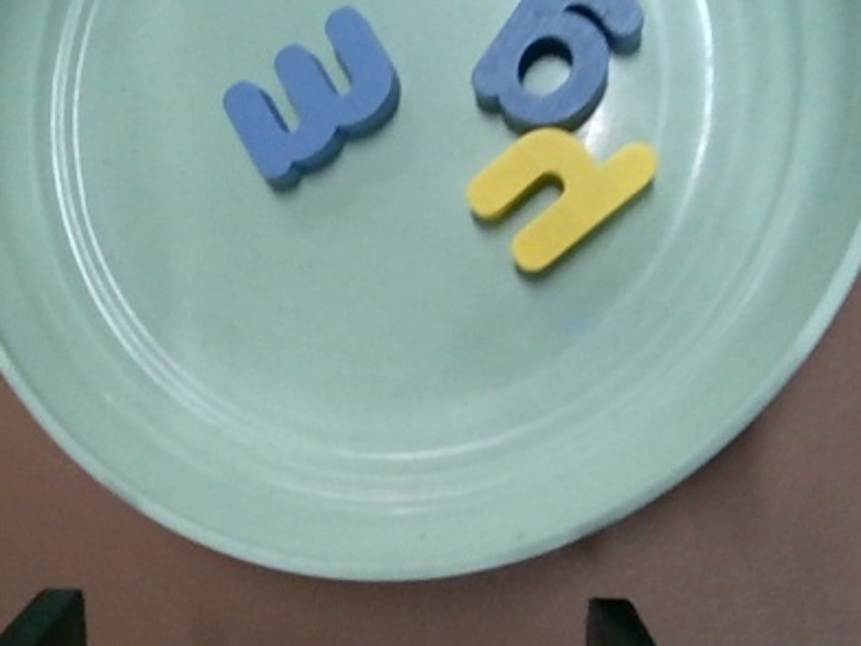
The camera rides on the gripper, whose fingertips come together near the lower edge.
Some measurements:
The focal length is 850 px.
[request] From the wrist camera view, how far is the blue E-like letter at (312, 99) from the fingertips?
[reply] 111 mm
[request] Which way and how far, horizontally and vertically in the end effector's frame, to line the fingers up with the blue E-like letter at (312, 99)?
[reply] 7 mm to the left, 107 mm up
